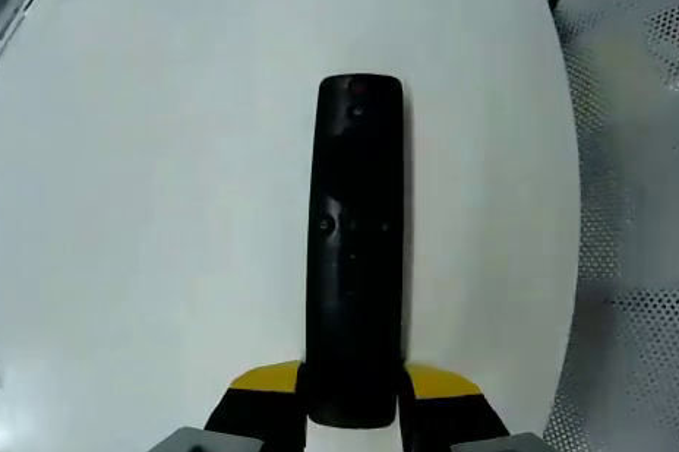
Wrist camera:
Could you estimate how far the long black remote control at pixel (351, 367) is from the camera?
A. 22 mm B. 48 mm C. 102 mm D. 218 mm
C
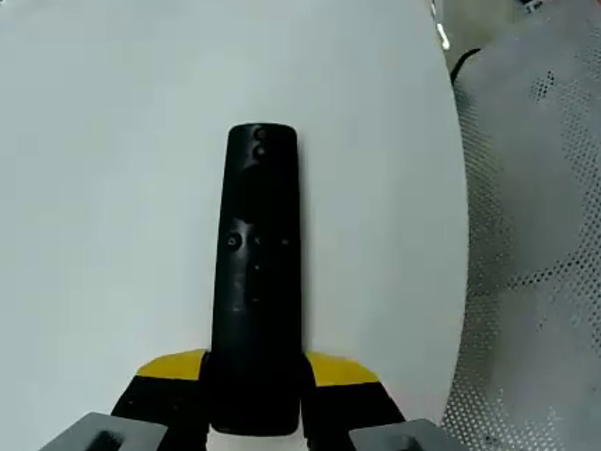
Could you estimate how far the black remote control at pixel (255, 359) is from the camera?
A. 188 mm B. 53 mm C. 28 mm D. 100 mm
D
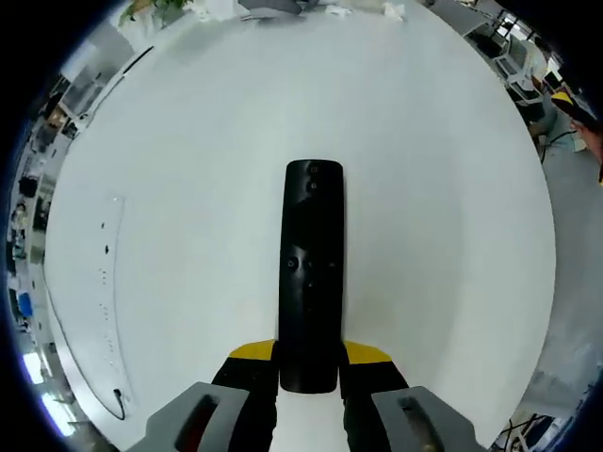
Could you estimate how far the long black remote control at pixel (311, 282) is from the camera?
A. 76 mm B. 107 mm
B
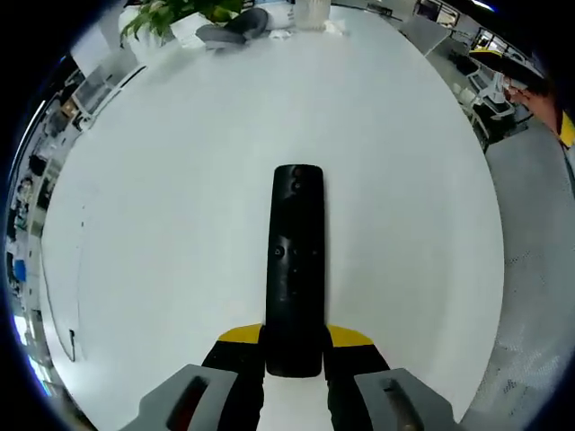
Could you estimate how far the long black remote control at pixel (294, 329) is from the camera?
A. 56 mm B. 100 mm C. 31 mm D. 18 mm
B
